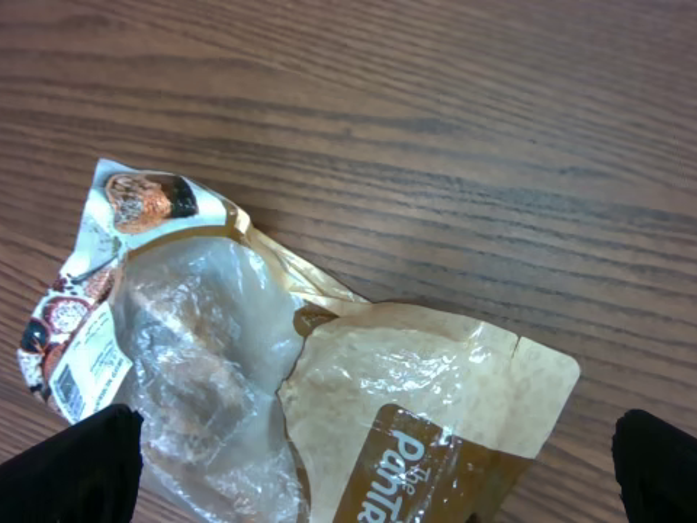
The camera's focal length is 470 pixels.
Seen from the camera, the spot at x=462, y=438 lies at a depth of 6.9 in.
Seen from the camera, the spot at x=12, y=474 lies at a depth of 2.8 in.
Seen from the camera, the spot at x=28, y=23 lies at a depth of 10.1 in.
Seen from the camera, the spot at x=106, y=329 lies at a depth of 7.9 in.
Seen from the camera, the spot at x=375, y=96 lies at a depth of 8.7 in.
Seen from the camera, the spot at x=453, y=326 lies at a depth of 7.2 in.
